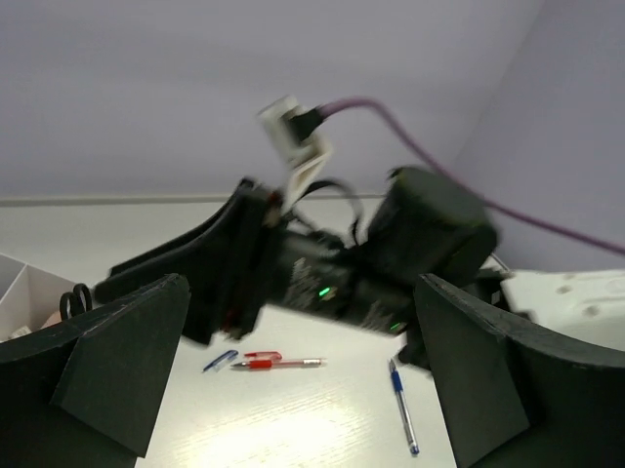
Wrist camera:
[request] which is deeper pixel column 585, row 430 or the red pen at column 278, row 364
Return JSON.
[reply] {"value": "red pen at column 278, row 364"}
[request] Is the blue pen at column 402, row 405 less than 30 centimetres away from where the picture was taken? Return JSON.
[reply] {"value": false}
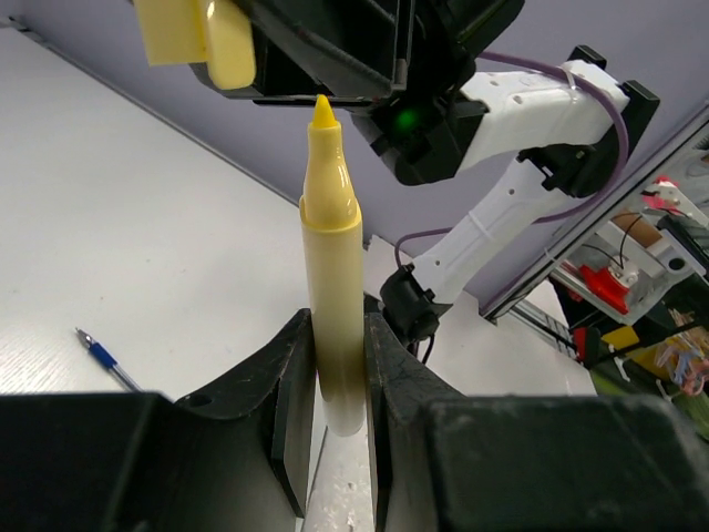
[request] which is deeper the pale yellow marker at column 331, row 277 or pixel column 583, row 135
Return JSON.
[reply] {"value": "pixel column 583, row 135"}
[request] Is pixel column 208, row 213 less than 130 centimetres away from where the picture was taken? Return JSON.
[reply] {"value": true}
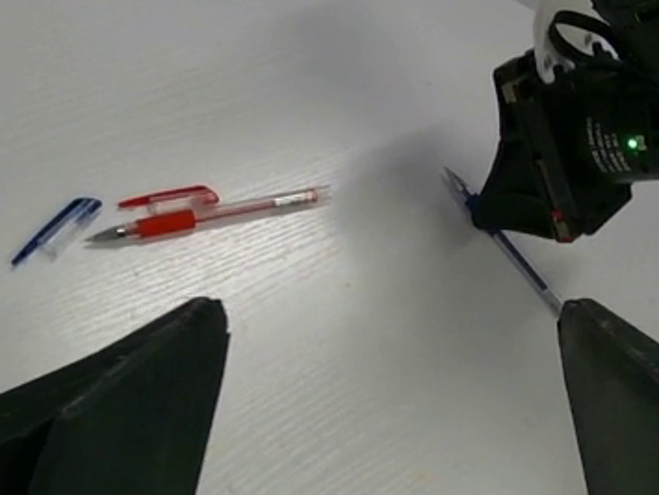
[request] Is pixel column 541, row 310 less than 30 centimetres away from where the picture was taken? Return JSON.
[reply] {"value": false}
